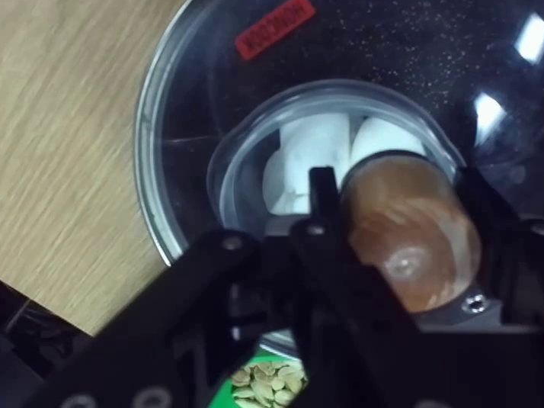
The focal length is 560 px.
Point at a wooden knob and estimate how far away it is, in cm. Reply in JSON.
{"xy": [411, 227], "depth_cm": 13.6}
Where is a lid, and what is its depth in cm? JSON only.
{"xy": [442, 6], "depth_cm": 17.0}
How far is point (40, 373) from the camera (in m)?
0.38
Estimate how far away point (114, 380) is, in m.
0.08
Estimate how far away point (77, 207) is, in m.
0.30
